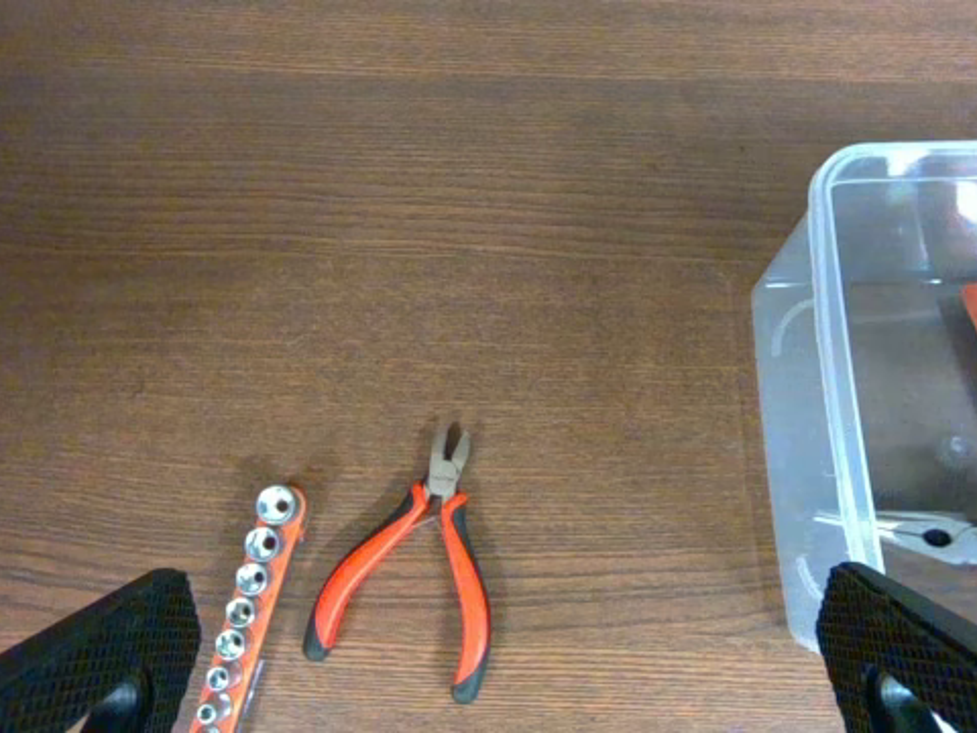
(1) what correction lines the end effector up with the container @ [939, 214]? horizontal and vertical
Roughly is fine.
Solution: 7 in right and 1 in up, roughly.
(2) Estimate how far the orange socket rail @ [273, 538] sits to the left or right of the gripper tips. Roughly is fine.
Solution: Should be 4 in left.
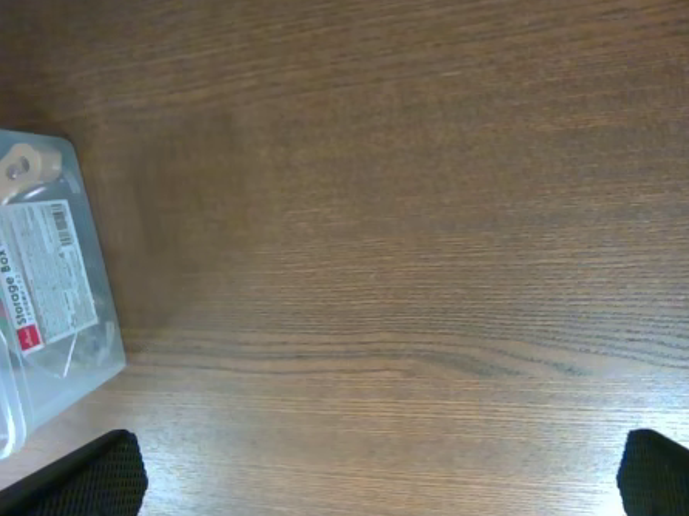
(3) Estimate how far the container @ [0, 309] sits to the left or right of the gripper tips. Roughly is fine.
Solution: Should be 8 in left.
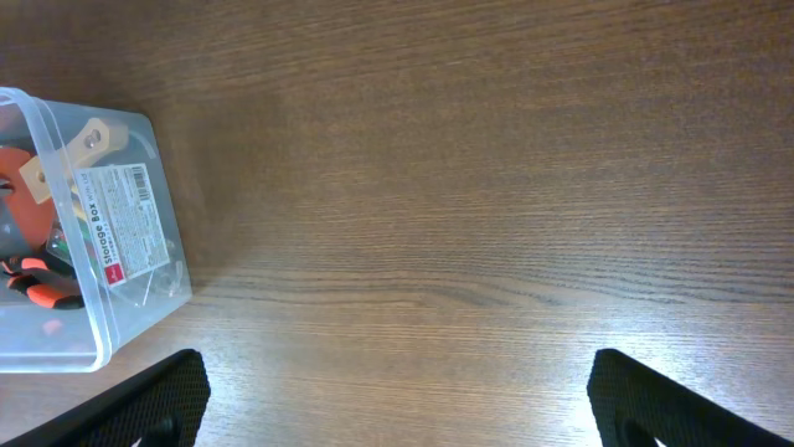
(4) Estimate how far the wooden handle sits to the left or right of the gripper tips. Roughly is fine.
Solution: Should be 8 in left.
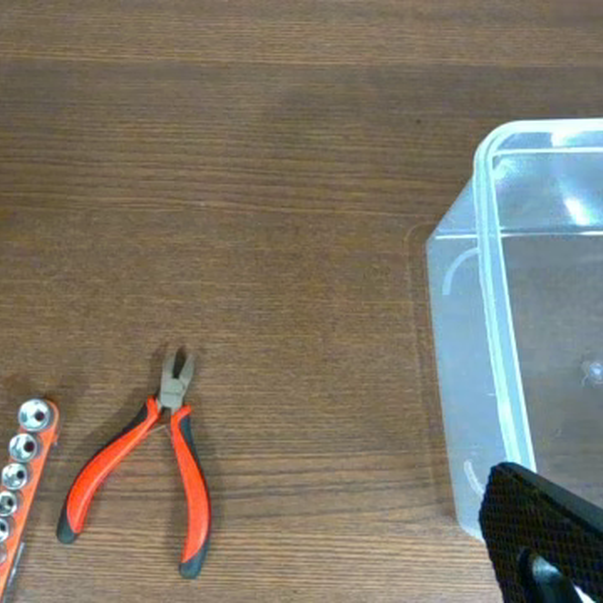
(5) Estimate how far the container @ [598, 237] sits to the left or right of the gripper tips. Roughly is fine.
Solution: Should be 8 in right.
